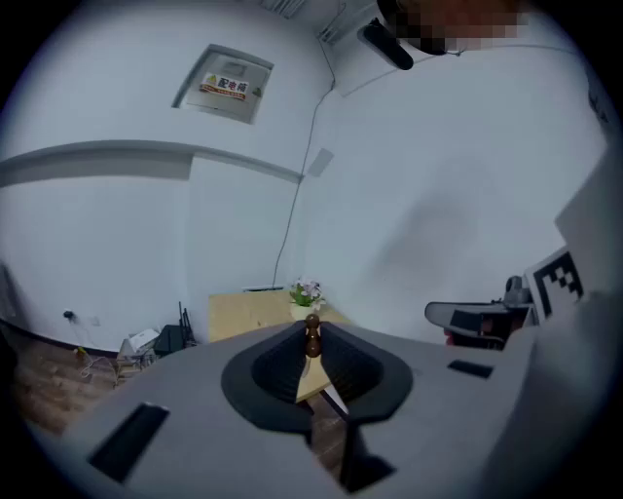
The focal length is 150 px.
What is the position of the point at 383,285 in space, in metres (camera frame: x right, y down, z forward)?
(0.312, 0.158, 0.591)

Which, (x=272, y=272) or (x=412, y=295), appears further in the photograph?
(x=272, y=272)

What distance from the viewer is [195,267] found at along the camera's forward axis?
27.79 inches

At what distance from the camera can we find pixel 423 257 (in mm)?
459

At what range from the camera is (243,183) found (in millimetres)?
725

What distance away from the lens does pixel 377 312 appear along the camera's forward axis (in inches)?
23.59

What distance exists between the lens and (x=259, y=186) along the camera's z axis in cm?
77.0

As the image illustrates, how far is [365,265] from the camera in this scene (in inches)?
26.42

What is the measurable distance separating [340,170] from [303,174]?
0.23m

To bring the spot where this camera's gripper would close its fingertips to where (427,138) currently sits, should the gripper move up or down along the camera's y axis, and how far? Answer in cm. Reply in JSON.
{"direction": "up", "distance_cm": 49.9}

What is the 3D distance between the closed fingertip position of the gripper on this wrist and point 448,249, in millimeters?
536

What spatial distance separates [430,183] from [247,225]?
0.90m

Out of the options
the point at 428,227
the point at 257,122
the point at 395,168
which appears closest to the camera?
the point at 428,227

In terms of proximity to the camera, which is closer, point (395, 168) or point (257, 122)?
point (395, 168)

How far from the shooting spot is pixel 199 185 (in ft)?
2.01

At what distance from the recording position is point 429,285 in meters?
0.43

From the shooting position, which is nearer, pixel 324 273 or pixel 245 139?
pixel 245 139

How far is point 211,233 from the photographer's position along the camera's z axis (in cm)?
71.2

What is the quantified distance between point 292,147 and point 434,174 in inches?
28.54

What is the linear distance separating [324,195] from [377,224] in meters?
0.43

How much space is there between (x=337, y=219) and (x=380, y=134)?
20.53 inches

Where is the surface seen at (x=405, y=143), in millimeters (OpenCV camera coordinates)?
(415, -463, 501)

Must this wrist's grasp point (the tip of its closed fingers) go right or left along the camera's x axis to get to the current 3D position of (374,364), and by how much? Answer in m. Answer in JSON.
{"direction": "right", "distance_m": 0.019}

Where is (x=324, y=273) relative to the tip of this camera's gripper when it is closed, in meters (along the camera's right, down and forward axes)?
(0.076, 0.100, 0.797)

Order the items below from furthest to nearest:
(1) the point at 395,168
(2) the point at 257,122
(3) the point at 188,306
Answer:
(3) the point at 188,306 > (2) the point at 257,122 > (1) the point at 395,168

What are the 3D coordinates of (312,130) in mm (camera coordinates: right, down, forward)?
(12, -743, 774)

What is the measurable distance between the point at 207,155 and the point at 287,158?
43.0cm
